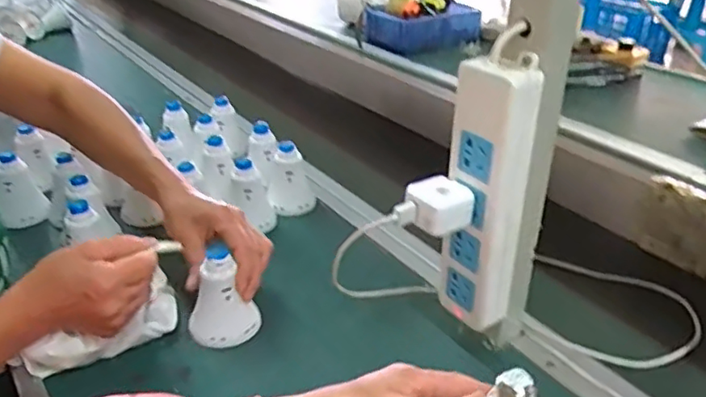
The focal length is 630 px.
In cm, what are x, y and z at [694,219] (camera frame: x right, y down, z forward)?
(36.0, 2.2, 66.8)

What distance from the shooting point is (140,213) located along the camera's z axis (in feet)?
2.650

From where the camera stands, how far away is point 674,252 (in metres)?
0.699

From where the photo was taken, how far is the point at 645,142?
1.071m

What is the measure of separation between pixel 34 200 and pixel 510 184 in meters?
0.586

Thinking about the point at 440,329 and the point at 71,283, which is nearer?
the point at 71,283

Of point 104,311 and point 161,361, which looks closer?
point 104,311

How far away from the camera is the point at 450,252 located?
538 mm

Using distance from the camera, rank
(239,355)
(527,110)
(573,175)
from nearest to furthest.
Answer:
(527,110) < (239,355) < (573,175)

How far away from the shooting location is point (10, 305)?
0.488 meters

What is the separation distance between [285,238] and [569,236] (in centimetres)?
44.1

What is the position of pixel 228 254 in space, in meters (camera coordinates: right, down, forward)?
(-0.113, 0.050, 0.566)

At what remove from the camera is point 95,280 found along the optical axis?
49.4 cm

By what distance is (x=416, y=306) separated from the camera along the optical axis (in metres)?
0.630

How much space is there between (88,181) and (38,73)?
0.126 m

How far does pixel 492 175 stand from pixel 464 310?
0.139 metres

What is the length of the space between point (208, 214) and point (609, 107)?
0.872 meters

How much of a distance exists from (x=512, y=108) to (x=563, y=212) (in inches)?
20.94

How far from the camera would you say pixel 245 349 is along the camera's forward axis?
580mm

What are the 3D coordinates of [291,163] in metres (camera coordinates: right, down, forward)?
(-0.077, -0.043, 0.786)

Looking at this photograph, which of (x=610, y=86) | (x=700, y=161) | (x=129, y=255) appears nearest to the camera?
(x=129, y=255)

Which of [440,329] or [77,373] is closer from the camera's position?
[77,373]

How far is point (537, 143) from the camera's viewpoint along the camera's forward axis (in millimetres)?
480
